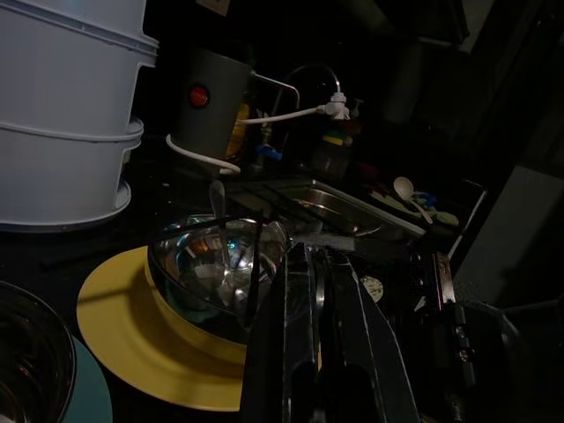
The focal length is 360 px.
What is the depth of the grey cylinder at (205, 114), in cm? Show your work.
True size ~ 18.2 cm
Edges: (195, 151), (223, 56)
Size in pixels = sqrt((223 - 195)**2 + (151 - 56)**2) = 99 px
Depth = focal length * true size / size in pixels = 360 * 18.2 / 99 = 66.2 cm
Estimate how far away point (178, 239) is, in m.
0.323
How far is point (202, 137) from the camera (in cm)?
68.8
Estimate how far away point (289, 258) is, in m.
0.096
